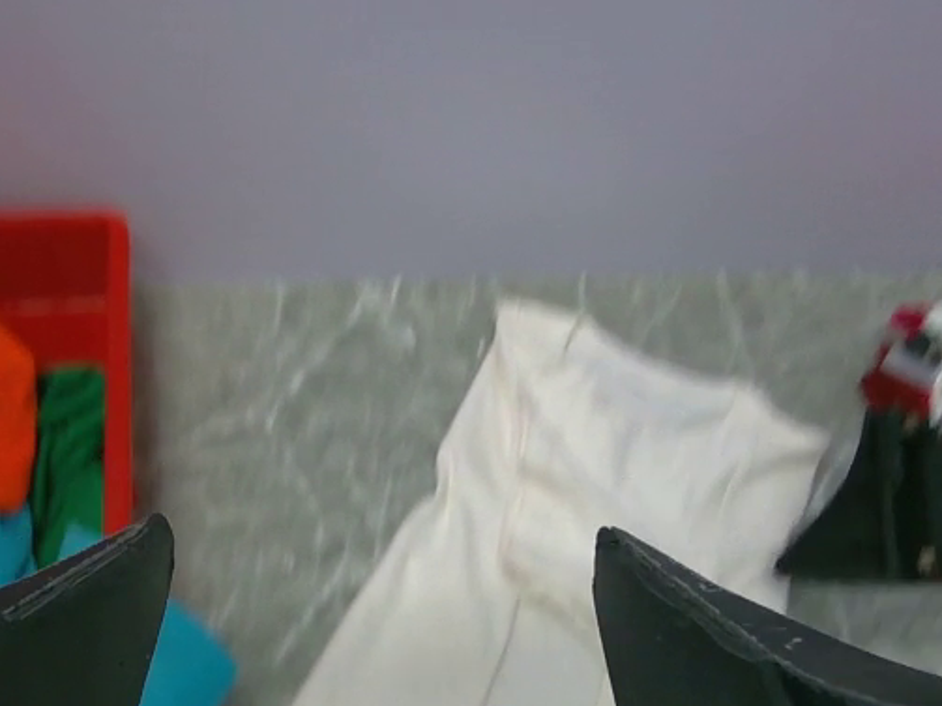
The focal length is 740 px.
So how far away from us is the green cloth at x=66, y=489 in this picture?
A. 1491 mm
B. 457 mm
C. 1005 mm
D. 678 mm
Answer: B.
